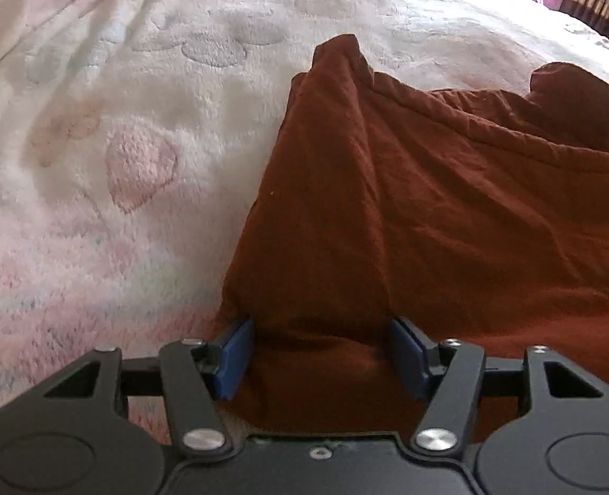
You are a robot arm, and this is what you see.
**Question:** Estimate how far from the lens the spot at (509, 376) is. In millimetres, please.
**Answer:** Roughly 90 mm.

**Question:** Give the depth of the rust-brown padded garment at (473, 213) relative to the camera. In millimetres, please.
**Answer:** Approximately 190 mm.

**Question:** Is the spot at (500, 69) further back in the scene than the spot at (310, 291)?
**Answer:** Yes.

